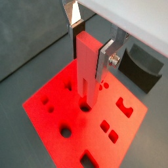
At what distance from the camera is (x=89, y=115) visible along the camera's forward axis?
25.1 centimetres

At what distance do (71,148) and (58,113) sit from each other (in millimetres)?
67

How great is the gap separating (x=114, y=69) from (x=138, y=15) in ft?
1.107

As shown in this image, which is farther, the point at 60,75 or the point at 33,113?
the point at 60,75

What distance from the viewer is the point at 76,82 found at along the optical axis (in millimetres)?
292

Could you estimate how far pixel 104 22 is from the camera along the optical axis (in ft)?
1.710

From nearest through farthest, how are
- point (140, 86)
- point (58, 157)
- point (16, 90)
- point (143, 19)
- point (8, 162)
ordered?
1. point (143, 19)
2. point (58, 157)
3. point (8, 162)
4. point (16, 90)
5. point (140, 86)

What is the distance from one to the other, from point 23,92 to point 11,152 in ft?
0.432

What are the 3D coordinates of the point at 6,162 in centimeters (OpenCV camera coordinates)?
(-17.9, 13.9, 24.3)

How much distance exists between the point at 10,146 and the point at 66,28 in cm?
37.8

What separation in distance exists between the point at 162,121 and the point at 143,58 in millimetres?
182

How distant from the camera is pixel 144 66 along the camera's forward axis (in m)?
0.393

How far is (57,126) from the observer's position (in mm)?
236

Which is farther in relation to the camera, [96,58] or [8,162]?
[8,162]

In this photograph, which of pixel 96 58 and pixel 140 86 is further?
pixel 140 86

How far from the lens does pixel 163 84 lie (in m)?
0.369

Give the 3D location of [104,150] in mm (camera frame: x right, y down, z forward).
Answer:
(49, 105, 220)

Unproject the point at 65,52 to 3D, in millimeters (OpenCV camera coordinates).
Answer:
(-67, -99, 415)

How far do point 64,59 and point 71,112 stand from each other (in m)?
0.195

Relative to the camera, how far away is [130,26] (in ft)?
0.218

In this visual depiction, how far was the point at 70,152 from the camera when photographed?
214 mm

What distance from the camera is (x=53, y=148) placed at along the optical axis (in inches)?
8.52

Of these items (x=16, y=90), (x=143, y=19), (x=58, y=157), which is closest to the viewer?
(x=143, y=19)
